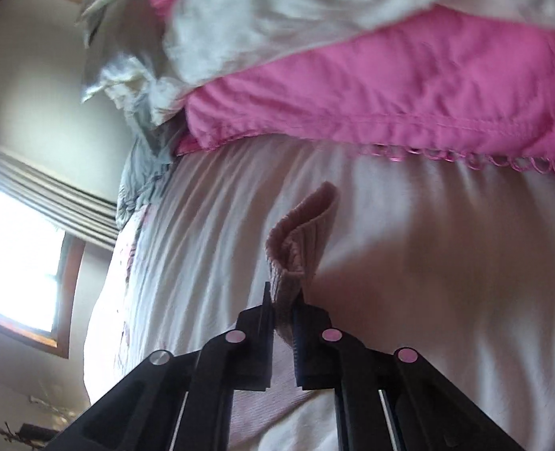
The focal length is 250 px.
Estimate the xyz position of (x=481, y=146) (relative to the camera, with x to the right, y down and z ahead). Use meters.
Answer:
(0.124, -0.048, 0.105)

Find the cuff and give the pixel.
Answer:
(301,232)

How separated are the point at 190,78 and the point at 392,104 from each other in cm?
23.0

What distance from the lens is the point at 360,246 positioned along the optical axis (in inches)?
7.12

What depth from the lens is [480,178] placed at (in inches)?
4.76

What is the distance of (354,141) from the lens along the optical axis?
19.8 cm

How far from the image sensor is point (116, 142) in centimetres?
149.5

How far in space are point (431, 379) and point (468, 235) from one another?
11.2 centimetres

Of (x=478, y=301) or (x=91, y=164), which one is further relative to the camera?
(x=91, y=164)

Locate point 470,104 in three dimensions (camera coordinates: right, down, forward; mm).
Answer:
(108, -68, 92)

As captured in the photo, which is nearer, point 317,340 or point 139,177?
point 317,340

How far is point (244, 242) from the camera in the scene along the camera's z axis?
0.296 meters

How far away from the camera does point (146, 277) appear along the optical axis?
0.434 metres

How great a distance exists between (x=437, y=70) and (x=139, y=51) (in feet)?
1.172

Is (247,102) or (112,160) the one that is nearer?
(247,102)

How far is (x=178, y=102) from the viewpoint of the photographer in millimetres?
368

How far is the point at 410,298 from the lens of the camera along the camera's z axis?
13.7 centimetres
